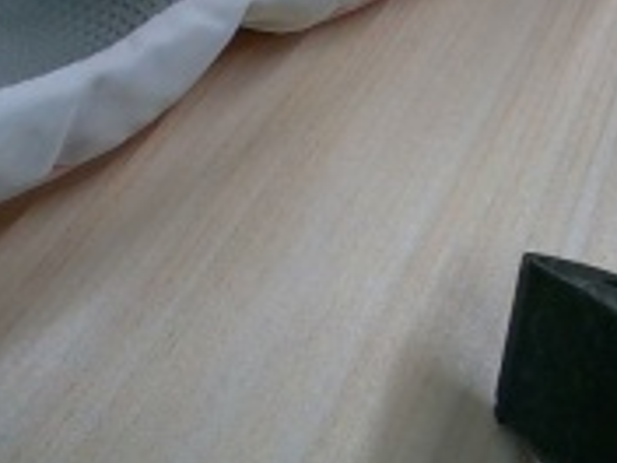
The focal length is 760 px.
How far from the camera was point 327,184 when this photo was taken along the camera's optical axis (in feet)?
0.412

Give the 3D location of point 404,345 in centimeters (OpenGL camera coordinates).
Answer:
(1.3, -1.6, -11.5)

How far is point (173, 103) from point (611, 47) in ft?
0.263

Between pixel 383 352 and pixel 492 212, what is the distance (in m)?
0.031

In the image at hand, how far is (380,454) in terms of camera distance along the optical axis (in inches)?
4.18

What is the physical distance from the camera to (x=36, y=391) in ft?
0.327

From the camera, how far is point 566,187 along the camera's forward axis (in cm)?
13.4

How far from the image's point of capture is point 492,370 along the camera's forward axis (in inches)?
4.56

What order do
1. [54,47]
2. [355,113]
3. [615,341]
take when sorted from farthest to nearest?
[355,113]
[54,47]
[615,341]

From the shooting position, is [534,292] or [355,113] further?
[355,113]

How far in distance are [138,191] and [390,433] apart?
51 millimetres

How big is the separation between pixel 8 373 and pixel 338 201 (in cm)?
5.7

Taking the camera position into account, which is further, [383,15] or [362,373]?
[383,15]

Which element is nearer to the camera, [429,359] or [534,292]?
[534,292]

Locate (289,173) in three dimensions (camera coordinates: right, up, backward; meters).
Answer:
(-0.004, 0.009, -0.125)

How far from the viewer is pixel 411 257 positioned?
122 mm

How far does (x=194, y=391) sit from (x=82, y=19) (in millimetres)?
54

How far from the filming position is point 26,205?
11.2 cm

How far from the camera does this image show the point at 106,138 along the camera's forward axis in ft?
0.352

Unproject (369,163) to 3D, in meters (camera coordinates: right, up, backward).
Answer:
(0.009, 0.011, -0.129)

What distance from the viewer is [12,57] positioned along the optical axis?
0.095 m

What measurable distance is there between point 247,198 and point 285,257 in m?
0.012

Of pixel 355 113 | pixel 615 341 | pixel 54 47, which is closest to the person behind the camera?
pixel 615 341
